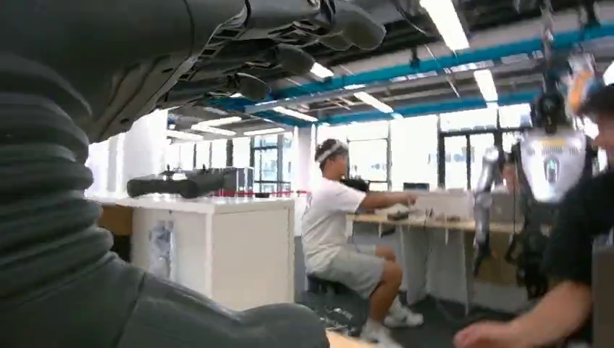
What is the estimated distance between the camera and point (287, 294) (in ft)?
1.99

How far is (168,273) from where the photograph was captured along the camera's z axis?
0.83m

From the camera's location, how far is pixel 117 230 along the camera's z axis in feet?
3.19
